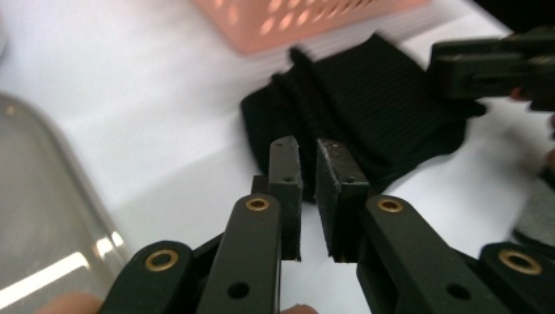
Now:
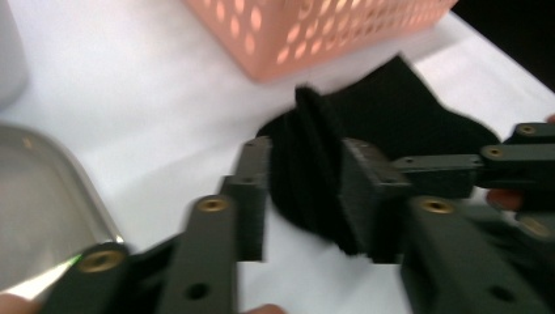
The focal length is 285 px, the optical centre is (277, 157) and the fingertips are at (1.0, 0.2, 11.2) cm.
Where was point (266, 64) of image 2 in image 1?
[250, 36]
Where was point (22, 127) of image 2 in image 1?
[9, 96]
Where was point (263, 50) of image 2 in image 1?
[246, 21]
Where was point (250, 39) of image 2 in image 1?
[234, 10]
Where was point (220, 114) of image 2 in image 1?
[205, 85]
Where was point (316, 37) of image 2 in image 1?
[300, 7]
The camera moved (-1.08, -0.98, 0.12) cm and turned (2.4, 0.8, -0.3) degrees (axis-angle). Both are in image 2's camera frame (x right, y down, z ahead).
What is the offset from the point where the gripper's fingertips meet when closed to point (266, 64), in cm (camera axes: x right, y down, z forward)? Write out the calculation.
In image 1: (250, 36)
Lens distortion: small
With the camera's turn undone = (250, 36) rotated by (-2.4, -0.8, 0.3) degrees = (247, 50)
Disparity in x = 247 - 266 = -19 px
Pixels from centre = 247 - 277 = -30 px
Depth = (focal length × move right - pixels from centre × move ahead) / disparity = (285 × (-1.08) - (-30) × 0.12) / (-19) = (-307.8 - (-3.6)) / (-19) = -304.2 / (-19) = 16.0 cm
Right of the camera = (x - centre x) × depth / focal length = (266 - 277) × 16.0 / 285 = -0.6 cm
Down from the camera = (y - centre y) × depth / focal length = (64 - 157) × 16.0 / 285 = -5.2 cm
From the fingertips = (right, down, depth) - fingertips = (-0.6, -5.2, 16.0) - (1.0, 0.2, 11.2) = (-1.6, -5.4, 4.8) cm
Would the fingertips close on that exact spot? no
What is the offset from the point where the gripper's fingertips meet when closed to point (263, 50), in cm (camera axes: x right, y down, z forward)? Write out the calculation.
In image 1: (246, 21)
Lens distortion: small
With the camera's turn undone = (246, 21) rotated by (-2.4, -0.8, 0.3) degrees = (243, 35)
Disparity in x = 243 - 263 = -20 px
Pixels from centre = 243 - 277 = -34 px
Depth = (focal length × move right - pixels from centre × move ahead) / disparity = (285 × (-1.08) - (-34) × 0.12) / (-20) = (-307.8 - (-4.08)) / (-20) = -303.72 / (-20) = 15.2 cm
Right of the camera = (x - centre x) × depth / focal length = (263 - 277) × 15.2 / 285 = -0.7 cm
Down from the camera = (y - centre y) × depth / focal length = (50 - 157) × 15.2 / 285 = -5.7 cm
From the fingertips = (right, down, depth) - fingertips = (-0.7, -5.7, 15.2) - (1.0, 0.2, 11.2) = (-1.7, -5.9, 4.0) cm
Would the fingertips close on that exact spot? no
